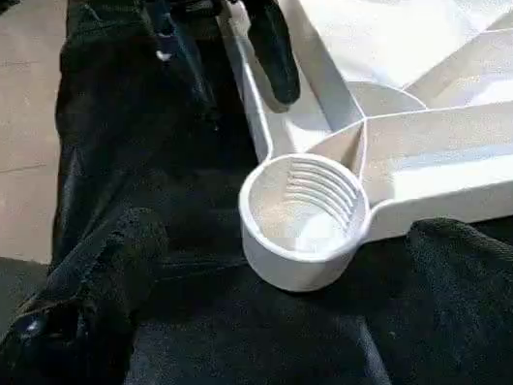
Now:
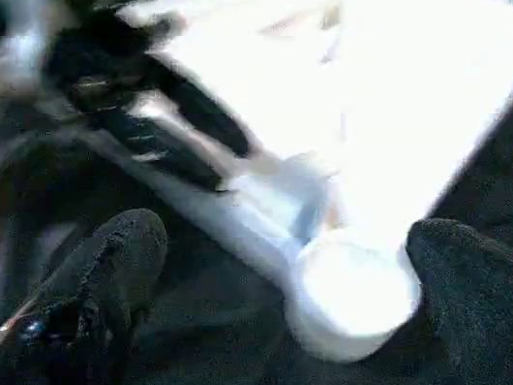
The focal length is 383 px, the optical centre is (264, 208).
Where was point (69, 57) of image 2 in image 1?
out of view
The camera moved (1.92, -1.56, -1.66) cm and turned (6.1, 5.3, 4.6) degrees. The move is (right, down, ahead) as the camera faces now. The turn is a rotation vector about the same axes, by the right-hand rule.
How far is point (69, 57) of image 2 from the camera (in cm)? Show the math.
Same point in image 1: out of view, so can't triangulate
Depth ≈ 17.6 cm
